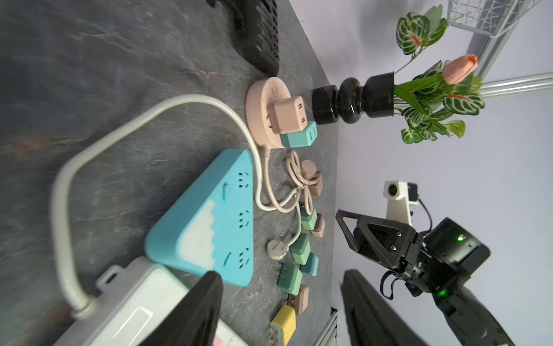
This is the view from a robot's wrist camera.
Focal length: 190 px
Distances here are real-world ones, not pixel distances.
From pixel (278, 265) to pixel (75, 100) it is 33.2 cm.
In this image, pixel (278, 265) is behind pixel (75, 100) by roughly 22.4 cm.
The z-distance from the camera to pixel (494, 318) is 27.1 cm.
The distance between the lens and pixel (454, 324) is 28.8 cm.
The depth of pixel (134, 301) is 13.2 cm.
